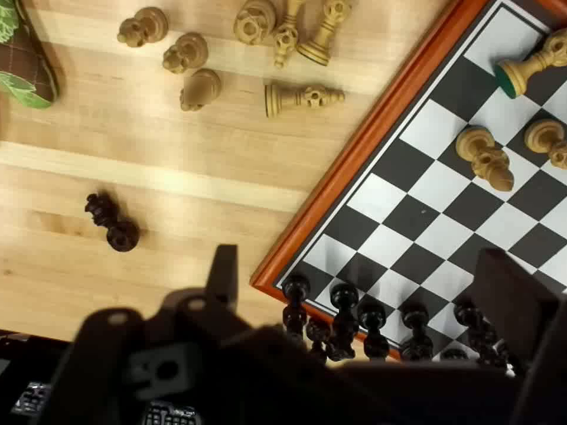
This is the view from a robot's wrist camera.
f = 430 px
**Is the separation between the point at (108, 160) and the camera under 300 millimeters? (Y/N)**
N

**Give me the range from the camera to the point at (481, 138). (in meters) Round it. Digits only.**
0.35

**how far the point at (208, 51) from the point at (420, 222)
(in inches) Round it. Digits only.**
10

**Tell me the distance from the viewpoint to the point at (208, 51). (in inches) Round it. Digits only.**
15

